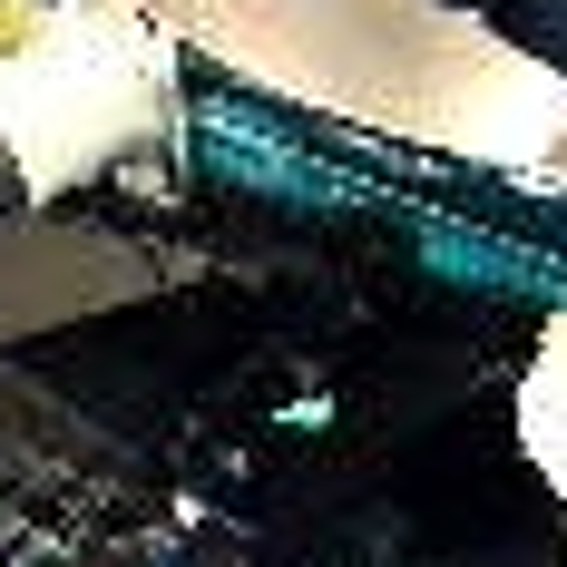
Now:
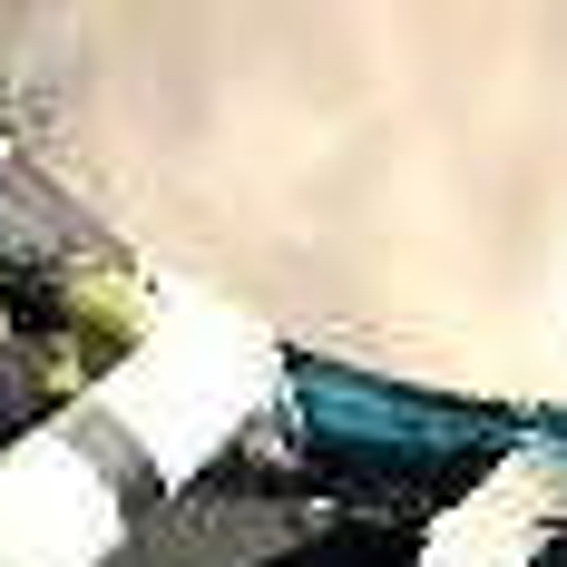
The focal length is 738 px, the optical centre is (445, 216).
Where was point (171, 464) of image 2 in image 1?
[37, 177]
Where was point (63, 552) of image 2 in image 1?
out of view
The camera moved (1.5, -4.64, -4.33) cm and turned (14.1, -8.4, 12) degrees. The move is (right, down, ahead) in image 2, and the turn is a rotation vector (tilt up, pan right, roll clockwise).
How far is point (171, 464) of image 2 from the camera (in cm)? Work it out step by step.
In image 1: (37, 177)
Lens distortion: too large to triangulate
Estimated depth ~ 48.5 cm
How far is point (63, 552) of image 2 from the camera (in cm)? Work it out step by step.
In image 1: out of view, so can't triangulate
Estimated depth ~ 40.4 cm
